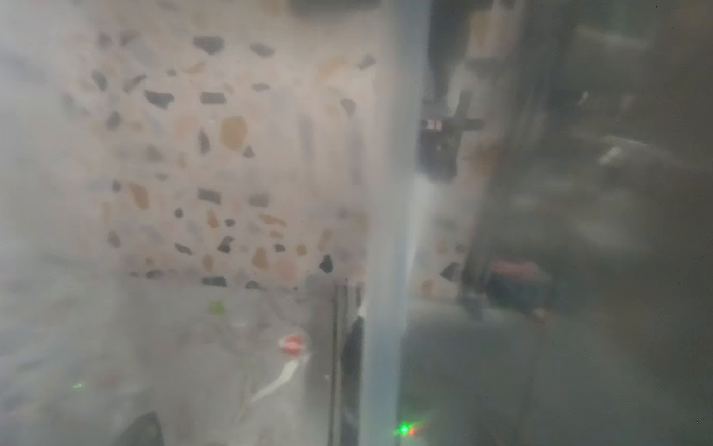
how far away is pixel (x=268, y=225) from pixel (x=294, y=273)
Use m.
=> About 0.092 m.
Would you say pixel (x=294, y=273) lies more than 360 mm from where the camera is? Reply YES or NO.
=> YES
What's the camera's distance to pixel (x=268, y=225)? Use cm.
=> About 63.3 cm.
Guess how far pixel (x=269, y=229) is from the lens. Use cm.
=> 63.4 cm, roughly.
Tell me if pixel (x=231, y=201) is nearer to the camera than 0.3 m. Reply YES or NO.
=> NO
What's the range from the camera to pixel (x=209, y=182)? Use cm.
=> That's 62.0 cm.
